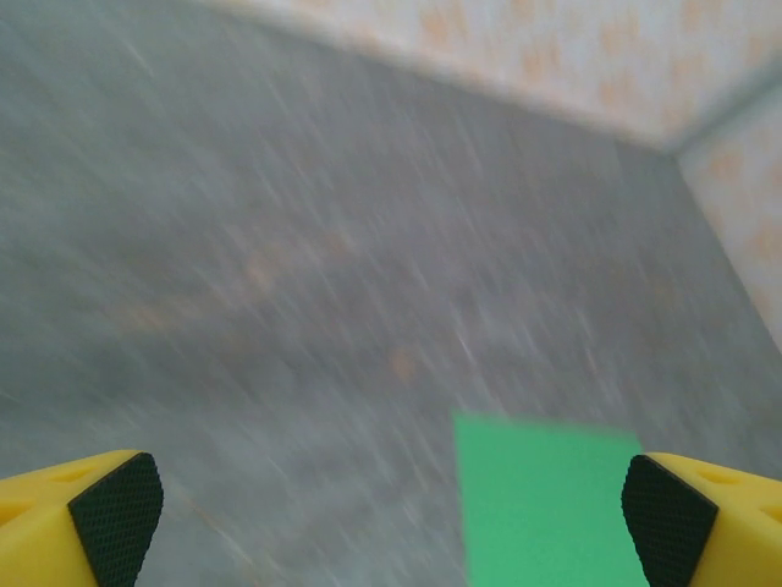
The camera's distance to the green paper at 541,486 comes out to 34.1 cm.
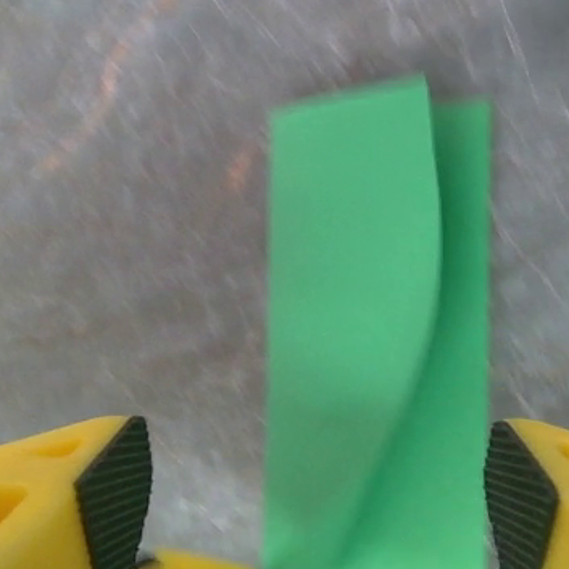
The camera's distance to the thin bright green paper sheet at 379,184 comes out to 22.9 cm.
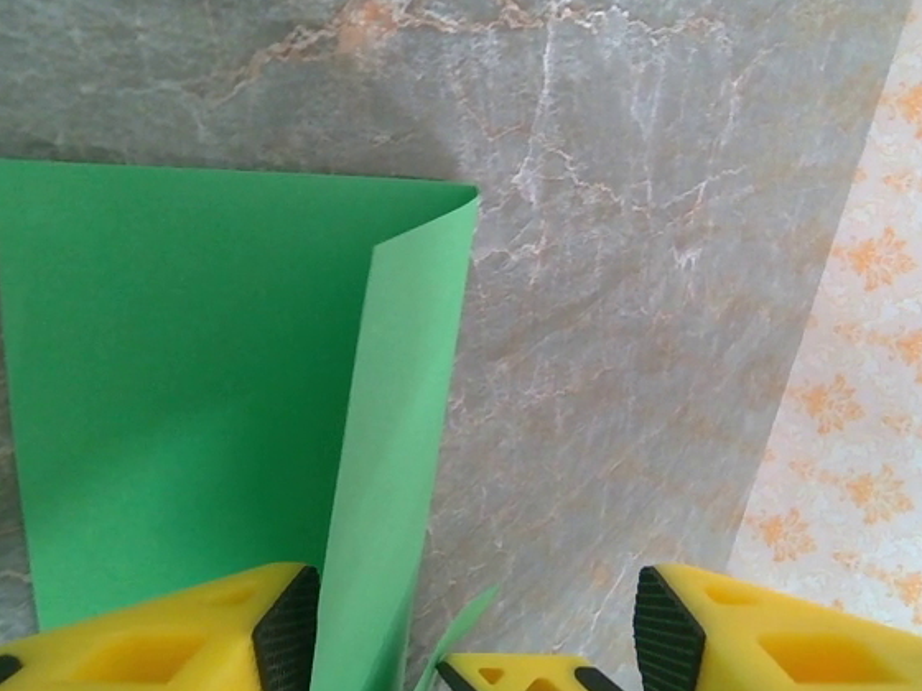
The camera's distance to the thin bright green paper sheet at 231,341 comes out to 11.5 cm.
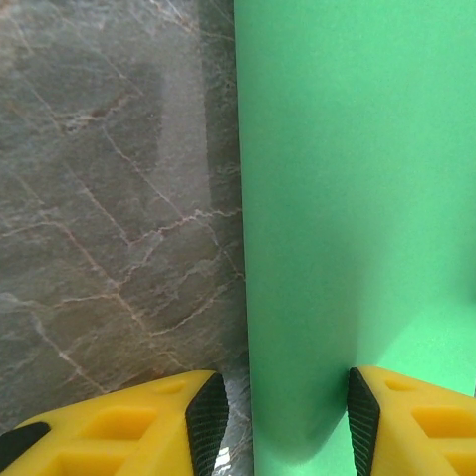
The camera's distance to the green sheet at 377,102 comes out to 8.4 cm.
